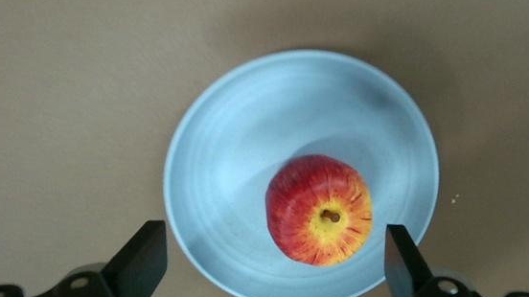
- As seen in the frame, should the light blue plate located at column 291, row 103 be carried up or down to reach the apple?
= down
- Is the apple skinnier than 0.1 meters? Yes or no?
= Yes.
